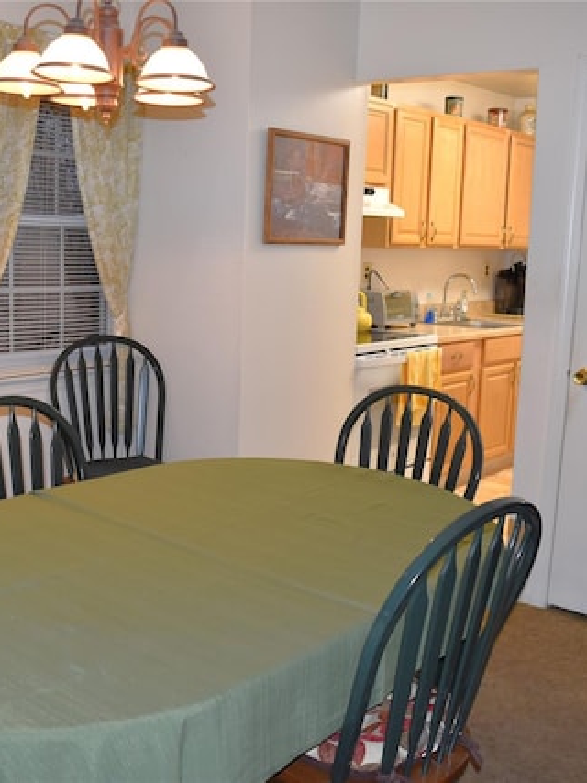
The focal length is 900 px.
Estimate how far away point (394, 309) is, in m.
5.461
